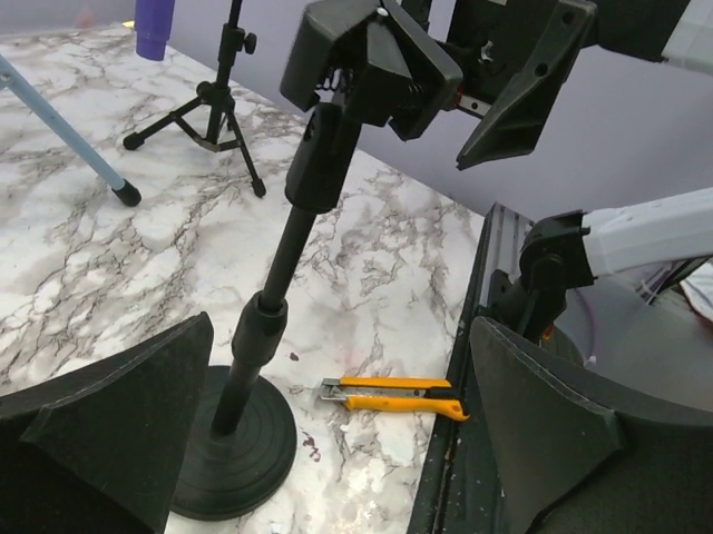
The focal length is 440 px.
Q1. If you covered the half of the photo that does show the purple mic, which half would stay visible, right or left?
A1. right

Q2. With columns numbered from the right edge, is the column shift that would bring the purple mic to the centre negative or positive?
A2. negative

